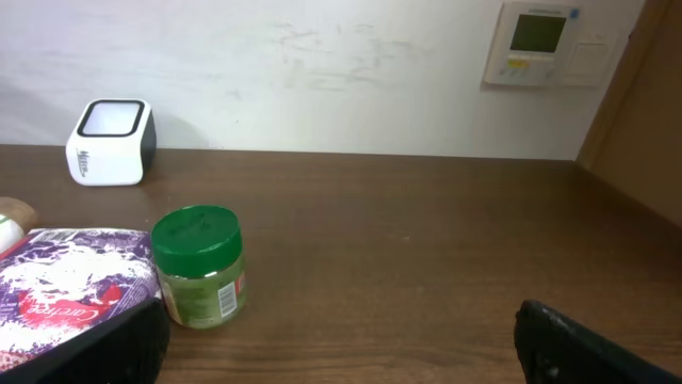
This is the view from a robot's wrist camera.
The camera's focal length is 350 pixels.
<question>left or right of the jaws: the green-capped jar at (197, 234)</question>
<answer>left</answer>
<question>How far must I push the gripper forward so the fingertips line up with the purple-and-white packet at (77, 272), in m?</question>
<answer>0.132 meters</answer>
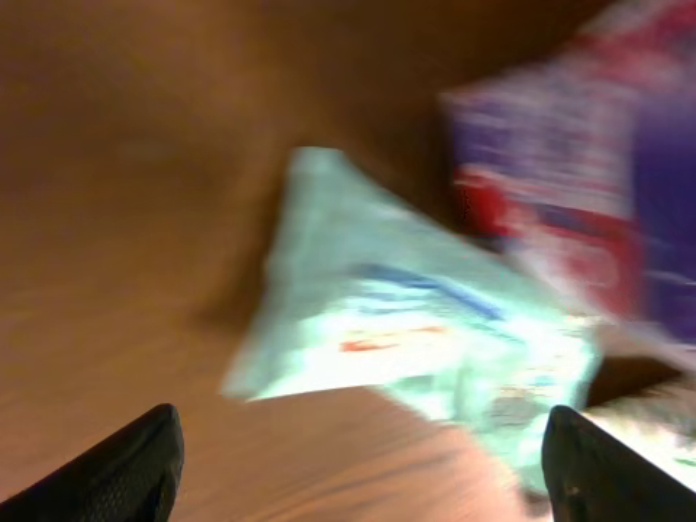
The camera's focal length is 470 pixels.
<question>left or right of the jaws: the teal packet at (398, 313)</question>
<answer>right</answer>
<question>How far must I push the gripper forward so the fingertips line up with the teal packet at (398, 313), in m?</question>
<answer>0.059 meters</answer>
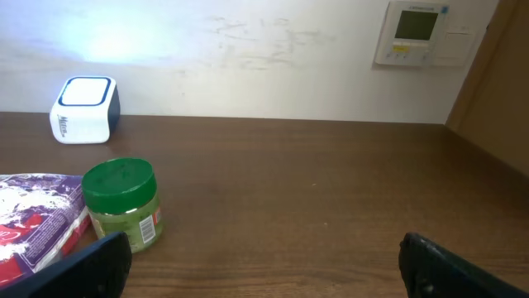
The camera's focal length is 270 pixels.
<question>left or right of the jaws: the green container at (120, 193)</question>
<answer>left</answer>
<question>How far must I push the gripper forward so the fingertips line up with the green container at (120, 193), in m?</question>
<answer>0.133 meters</answer>
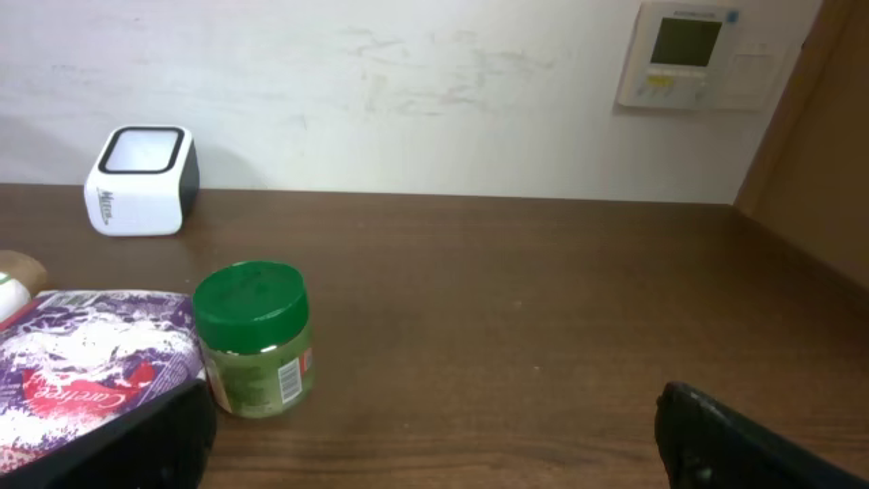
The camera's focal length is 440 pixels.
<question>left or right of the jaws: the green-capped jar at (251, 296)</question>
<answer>left</answer>
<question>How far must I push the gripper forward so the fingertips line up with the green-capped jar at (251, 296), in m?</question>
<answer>0.156 meters</answer>
